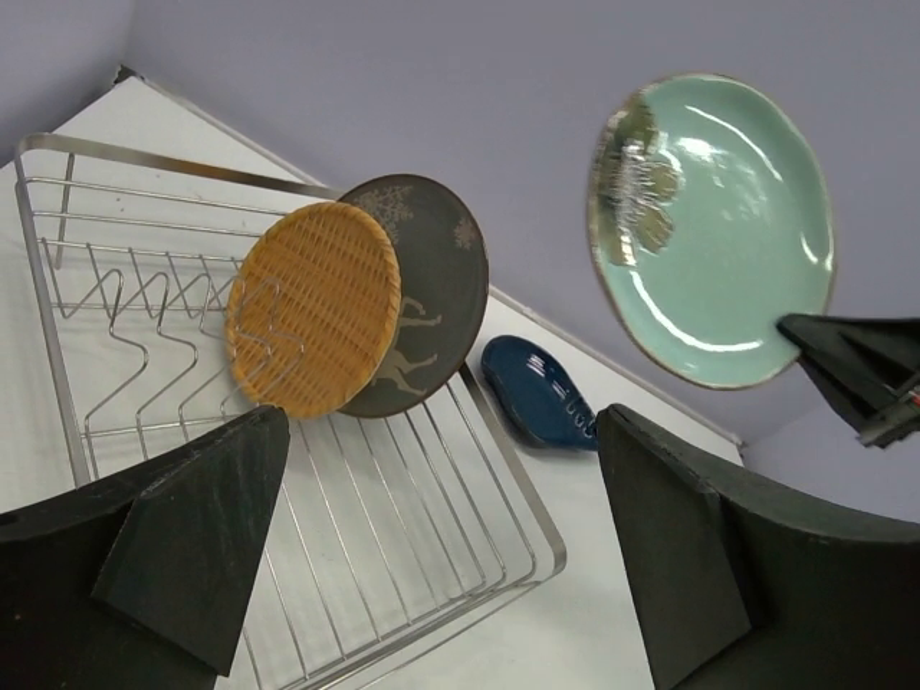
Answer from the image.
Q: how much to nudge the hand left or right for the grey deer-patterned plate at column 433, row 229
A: left 19 mm
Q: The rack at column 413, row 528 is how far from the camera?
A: 498 mm
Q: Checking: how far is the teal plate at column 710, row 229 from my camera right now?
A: 360 mm
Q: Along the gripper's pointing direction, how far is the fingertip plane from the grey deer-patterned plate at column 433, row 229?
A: 299 mm
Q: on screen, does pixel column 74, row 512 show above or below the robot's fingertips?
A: below
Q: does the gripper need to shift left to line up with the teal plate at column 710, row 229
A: no
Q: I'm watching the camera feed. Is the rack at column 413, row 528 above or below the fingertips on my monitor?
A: below
